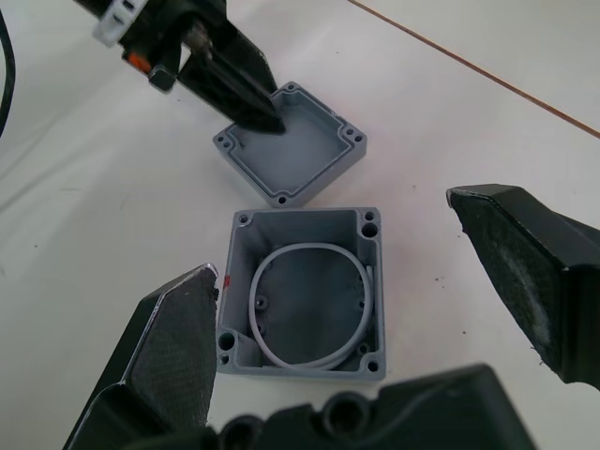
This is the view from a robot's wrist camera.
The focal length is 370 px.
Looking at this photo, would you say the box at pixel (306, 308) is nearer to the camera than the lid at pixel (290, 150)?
yes
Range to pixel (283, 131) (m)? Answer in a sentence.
Pixel (283, 131) sits 0.236 m from the camera.
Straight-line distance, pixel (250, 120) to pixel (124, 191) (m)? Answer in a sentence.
The Euclidean distance from pixel (250, 120) to pixel (124, 191) measures 0.098 m.
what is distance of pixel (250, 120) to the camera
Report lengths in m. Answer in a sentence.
From the viewpoint of this photo, pixel (250, 120) is 0.226 m away.
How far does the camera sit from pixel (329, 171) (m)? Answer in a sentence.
From the lens, pixel (329, 171) is about 0.212 m away.
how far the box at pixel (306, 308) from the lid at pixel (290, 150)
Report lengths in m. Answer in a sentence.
Between the box at pixel (306, 308) and the lid at pixel (290, 150), the distance is 0.100 m.
